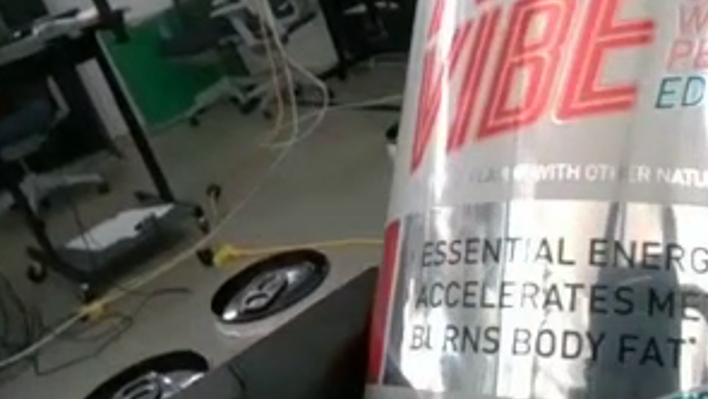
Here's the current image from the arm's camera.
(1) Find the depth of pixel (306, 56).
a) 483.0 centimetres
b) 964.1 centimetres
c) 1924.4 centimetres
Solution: a)
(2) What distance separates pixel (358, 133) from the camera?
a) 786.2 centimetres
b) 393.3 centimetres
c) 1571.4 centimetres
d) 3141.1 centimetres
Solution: b)
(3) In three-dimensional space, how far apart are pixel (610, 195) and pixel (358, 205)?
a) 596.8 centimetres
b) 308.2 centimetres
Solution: b)
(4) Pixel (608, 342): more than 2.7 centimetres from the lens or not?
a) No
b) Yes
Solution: b)
